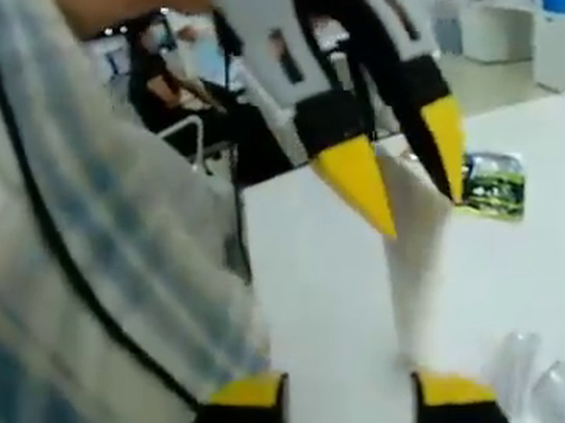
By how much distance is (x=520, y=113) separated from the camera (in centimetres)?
48.3

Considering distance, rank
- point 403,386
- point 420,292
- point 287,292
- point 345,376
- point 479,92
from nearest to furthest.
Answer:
point 420,292
point 403,386
point 345,376
point 287,292
point 479,92

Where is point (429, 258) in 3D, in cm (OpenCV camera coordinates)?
(6.8, 2.2, 14.0)

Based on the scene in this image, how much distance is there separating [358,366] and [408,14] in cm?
25.5

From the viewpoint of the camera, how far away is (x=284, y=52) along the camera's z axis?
0.119 m

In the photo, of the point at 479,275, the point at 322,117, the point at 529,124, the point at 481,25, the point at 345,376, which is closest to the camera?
the point at 322,117

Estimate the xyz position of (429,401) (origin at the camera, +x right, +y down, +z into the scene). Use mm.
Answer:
(39, 54, 73)

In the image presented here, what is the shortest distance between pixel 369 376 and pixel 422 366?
4.5 centimetres

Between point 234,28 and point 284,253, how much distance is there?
304 millimetres

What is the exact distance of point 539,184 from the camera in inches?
12.88

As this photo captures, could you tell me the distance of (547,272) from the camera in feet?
0.772

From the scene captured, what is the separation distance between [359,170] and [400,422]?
7.66 inches

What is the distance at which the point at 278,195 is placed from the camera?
50.1cm

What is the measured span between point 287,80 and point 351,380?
0.230m

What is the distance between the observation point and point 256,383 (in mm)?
98

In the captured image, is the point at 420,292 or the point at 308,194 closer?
the point at 420,292

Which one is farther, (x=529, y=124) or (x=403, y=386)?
(x=529, y=124)

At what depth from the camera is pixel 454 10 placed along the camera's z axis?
2.998 meters

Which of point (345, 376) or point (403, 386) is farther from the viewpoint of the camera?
point (345, 376)

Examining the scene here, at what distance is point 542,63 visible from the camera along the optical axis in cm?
192.0

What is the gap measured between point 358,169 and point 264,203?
378mm

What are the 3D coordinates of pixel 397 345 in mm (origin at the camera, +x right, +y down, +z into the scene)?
(94, 115, 249)

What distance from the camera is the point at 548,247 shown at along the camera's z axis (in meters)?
0.255
